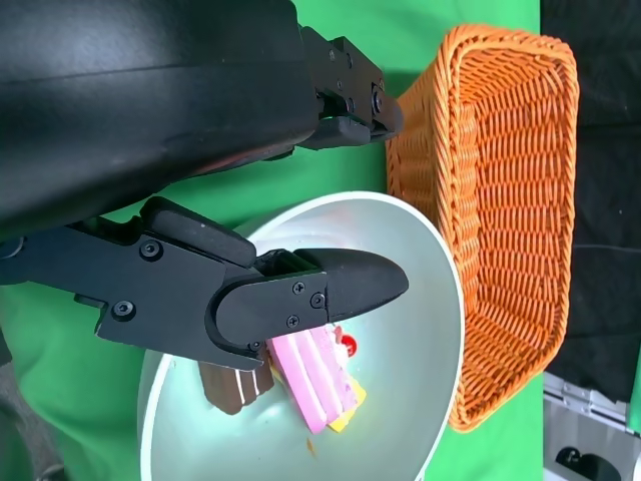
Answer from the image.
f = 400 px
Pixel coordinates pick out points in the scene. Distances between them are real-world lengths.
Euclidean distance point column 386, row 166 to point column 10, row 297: 0.264m
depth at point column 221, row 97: 0.081m
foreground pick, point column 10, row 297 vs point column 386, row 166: point column 10, row 297
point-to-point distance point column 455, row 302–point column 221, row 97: 0.210m
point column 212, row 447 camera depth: 0.217m
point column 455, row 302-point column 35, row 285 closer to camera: point column 35, row 285
